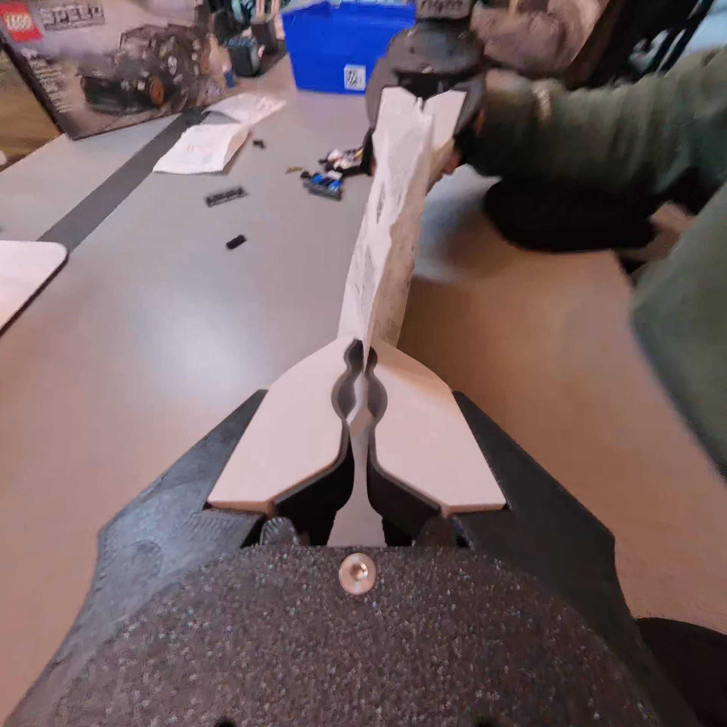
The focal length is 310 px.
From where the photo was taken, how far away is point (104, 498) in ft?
0.61

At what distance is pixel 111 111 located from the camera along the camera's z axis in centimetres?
46.0

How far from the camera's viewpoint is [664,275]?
239mm

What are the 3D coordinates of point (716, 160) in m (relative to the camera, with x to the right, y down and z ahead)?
(0.328, -0.189, 0.283)

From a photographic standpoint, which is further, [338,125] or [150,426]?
[338,125]

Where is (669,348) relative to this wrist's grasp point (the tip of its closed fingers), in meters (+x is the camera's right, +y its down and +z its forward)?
(0.228, -0.002, 0.083)

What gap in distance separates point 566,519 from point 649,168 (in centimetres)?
42.8

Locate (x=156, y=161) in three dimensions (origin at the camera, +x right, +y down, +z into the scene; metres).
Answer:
(-0.287, -0.281, 0.423)

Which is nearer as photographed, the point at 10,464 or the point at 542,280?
the point at 10,464

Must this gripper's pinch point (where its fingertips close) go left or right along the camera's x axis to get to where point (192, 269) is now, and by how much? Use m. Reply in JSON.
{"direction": "left", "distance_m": 0.168}

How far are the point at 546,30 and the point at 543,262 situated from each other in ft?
2.48

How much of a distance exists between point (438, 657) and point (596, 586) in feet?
0.10

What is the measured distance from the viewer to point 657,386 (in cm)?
23.5

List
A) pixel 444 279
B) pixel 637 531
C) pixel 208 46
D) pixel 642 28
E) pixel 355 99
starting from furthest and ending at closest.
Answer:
1. pixel 642 28
2. pixel 355 99
3. pixel 208 46
4. pixel 444 279
5. pixel 637 531

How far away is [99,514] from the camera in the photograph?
180 mm

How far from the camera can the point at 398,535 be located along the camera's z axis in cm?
17.6

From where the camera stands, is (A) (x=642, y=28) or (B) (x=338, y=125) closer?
(B) (x=338, y=125)

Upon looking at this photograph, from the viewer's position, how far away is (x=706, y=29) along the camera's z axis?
9.201ft

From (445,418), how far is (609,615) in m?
0.05

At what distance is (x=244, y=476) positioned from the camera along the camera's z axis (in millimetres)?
68

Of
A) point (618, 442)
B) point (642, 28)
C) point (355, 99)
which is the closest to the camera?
point (618, 442)

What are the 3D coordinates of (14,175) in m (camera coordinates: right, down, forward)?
(-0.453, -0.244, 0.396)

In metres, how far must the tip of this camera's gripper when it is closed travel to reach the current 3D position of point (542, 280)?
0.25

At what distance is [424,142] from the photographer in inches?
3.65

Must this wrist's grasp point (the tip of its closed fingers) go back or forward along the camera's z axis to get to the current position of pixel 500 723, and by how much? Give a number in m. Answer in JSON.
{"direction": "back", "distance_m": 0.107}

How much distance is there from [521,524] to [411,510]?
22 millimetres

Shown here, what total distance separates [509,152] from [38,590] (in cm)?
49.6
